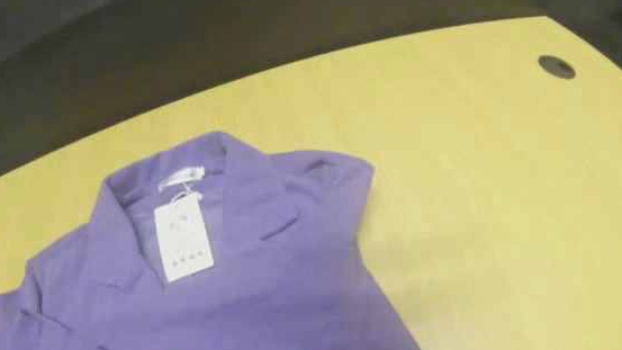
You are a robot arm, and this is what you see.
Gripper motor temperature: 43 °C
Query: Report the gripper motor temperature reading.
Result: The gripper motor temperature is 43 °C.
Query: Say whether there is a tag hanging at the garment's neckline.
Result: Yes, a tag is hanging at the garment's neckline.
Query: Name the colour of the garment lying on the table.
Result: Purple
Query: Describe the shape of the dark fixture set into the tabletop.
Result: Round, looking oval here
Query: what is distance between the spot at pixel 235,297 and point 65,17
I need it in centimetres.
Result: I'd say 46.7 centimeters.
